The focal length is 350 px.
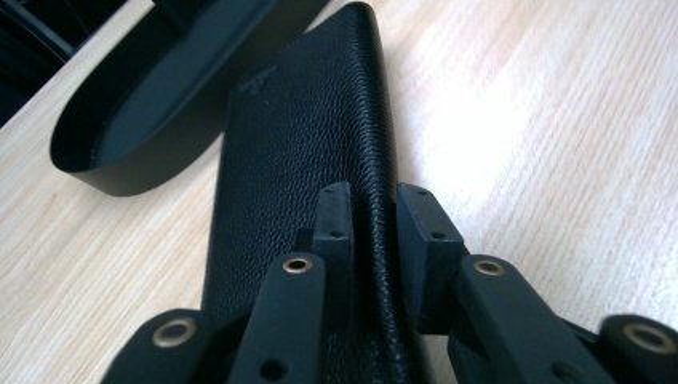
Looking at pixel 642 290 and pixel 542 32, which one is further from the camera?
pixel 542 32

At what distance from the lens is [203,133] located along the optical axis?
21.2cm

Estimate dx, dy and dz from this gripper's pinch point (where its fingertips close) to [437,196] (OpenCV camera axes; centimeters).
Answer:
(3.0, -0.6, 2.7)

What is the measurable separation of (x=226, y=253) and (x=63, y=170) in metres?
0.158

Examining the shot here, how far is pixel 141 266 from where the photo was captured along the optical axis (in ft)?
0.630

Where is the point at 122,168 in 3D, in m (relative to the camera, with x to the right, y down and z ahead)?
(-0.128, -0.014, 0.203)

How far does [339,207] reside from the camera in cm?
9.0

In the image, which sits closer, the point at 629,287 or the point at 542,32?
the point at 629,287

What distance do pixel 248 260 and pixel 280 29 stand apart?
0.523 ft

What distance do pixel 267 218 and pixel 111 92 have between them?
0.247 meters

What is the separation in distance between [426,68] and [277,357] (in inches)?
6.45

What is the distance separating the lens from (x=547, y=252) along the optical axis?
0.114 m

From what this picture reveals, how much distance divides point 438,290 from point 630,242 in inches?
2.94

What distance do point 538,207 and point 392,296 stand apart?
0.231ft

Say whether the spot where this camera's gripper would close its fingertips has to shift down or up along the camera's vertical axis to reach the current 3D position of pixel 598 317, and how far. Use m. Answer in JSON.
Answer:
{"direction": "down", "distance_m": 0.029}

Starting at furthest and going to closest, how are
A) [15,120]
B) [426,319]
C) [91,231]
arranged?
[15,120], [91,231], [426,319]

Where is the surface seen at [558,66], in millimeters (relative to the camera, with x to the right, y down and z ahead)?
(93, -53, 146)

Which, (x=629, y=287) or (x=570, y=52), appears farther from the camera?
(x=570, y=52)

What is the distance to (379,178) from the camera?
11.1cm

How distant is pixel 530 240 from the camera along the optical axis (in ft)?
0.388

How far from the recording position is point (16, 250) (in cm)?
25.4

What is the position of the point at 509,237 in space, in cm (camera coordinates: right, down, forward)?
(6.0, 1.6, 12.1)

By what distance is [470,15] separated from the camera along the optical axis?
0.183 m

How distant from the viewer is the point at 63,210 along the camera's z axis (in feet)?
0.840

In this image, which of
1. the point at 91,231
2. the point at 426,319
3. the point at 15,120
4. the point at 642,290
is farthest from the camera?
the point at 15,120

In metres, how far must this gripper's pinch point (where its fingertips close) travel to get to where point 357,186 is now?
0.010

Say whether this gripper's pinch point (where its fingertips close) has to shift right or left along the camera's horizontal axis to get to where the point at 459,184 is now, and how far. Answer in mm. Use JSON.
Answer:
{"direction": "right", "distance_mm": 39}
